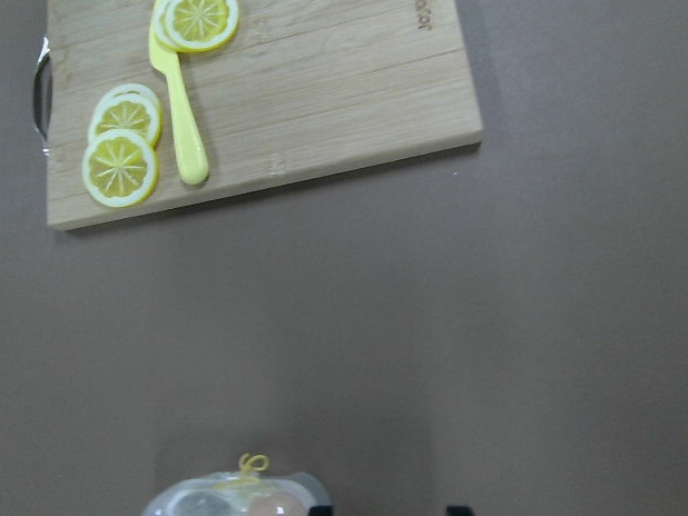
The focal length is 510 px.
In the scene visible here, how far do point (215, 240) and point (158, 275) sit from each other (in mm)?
52

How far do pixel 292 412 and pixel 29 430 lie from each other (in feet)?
0.687

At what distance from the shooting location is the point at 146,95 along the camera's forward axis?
0.387m

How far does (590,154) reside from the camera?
33.2 centimetres

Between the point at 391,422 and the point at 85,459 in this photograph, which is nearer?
the point at 391,422

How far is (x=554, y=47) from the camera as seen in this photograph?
0.352m

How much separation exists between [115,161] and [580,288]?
0.332 m

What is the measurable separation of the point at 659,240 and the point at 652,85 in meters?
0.104

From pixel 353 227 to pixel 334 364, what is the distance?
0.312 feet

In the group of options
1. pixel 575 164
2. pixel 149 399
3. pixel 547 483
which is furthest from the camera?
pixel 149 399

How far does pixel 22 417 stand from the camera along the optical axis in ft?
1.285

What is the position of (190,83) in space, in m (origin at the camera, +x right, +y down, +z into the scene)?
(-0.115, -0.131, 0.386)

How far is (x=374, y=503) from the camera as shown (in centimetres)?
32.1

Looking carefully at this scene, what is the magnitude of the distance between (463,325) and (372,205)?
10.3 cm

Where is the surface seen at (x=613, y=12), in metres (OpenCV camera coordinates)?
(0.184, -0.167, 0.347)

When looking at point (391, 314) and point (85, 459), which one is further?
point (85, 459)

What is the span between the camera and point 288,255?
0.368 meters

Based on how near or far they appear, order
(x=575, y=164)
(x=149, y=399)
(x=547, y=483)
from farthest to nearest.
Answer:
(x=149, y=399)
(x=575, y=164)
(x=547, y=483)

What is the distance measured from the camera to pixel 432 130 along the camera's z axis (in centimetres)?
34.3

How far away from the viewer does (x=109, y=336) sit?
38.9cm

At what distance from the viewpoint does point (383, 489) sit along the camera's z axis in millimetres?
322

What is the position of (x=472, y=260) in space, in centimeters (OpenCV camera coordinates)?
(8.4, 0.2, 33.7)

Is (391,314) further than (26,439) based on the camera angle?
No
